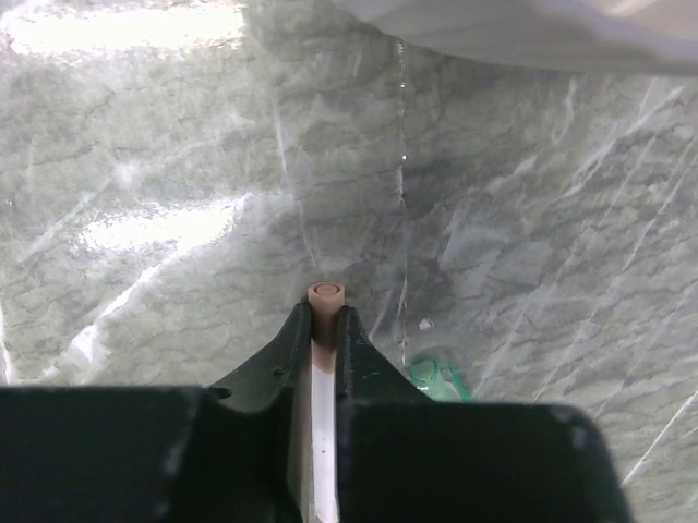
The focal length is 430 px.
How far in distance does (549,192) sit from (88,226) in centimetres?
14.8

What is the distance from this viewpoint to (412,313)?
158mm

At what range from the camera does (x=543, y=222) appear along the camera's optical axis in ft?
0.48

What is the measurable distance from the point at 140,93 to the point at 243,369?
0.08m

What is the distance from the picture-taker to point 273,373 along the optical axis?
0.09 meters

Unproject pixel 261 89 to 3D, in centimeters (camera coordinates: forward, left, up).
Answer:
(11.9, 2.4, 4.9)

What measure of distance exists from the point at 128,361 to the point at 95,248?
0.147ft

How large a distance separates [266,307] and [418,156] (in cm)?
7.2

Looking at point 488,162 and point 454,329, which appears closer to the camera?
point 488,162

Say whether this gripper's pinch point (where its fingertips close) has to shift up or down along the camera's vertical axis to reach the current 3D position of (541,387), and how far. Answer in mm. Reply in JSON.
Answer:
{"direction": "down", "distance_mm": 35}

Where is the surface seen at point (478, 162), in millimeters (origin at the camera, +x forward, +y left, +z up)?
(135, -41, 32)

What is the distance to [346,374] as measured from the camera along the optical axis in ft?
0.28

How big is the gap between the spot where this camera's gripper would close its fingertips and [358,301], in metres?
0.01

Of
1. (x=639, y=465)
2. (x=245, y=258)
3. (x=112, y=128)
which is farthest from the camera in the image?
(x=639, y=465)

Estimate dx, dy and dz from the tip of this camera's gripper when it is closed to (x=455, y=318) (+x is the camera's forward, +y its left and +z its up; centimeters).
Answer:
(1.2, -4.7, -0.3)

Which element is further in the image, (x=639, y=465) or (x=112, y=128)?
(x=639, y=465)

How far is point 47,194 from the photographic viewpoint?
0.12m

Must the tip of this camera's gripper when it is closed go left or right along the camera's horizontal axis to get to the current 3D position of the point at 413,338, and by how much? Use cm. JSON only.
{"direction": "right", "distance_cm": 3.1}

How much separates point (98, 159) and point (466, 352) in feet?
0.47

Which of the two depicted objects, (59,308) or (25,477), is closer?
(25,477)

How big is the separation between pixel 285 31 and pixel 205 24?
0.02 m

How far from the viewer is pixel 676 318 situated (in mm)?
173

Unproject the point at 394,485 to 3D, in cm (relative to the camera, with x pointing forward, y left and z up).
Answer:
(3.0, -0.3, -1.5)

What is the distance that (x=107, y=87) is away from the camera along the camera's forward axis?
11.5 centimetres

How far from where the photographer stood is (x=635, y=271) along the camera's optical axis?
16.1 centimetres

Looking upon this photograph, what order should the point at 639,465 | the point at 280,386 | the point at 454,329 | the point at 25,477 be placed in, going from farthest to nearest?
the point at 639,465, the point at 454,329, the point at 280,386, the point at 25,477

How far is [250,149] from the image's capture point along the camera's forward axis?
0.414 ft
